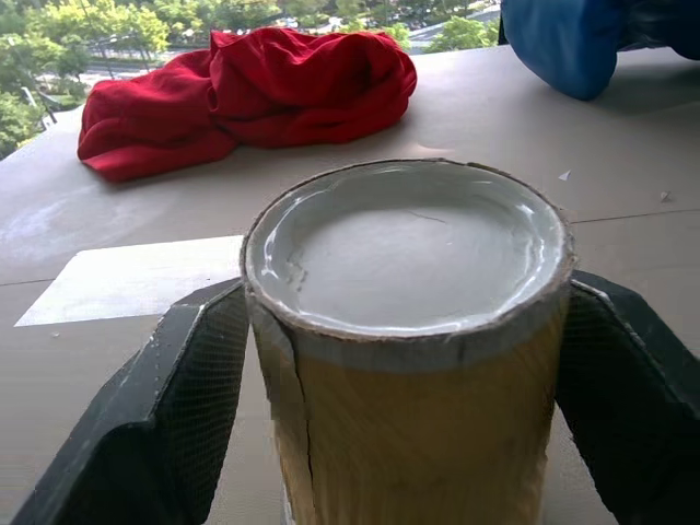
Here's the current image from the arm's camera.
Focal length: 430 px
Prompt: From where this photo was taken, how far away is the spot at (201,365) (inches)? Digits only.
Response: 2.7

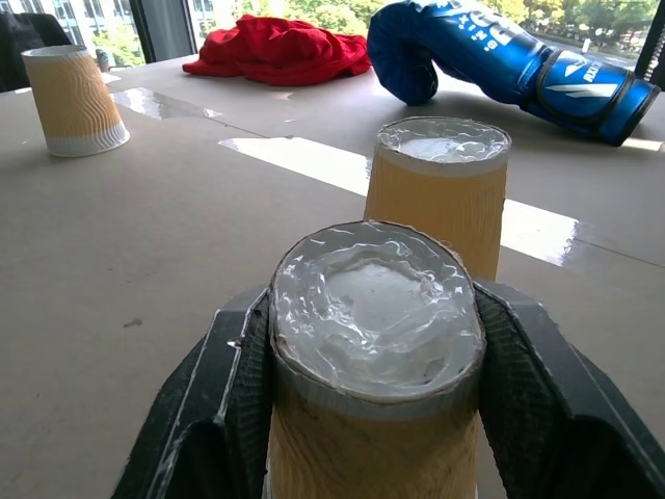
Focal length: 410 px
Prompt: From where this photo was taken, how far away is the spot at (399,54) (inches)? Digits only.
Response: 17.0

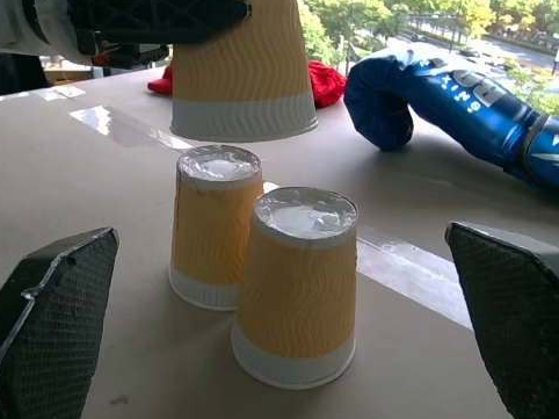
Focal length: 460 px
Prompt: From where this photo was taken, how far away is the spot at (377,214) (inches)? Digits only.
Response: 15.3

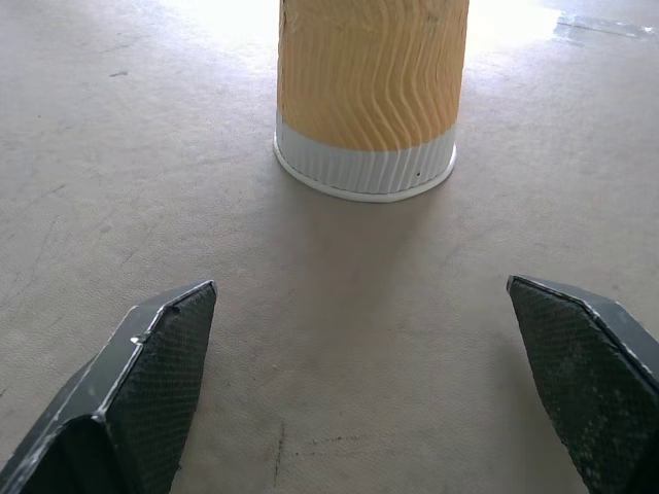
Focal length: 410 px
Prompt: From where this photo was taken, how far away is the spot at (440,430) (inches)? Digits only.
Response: 3.6

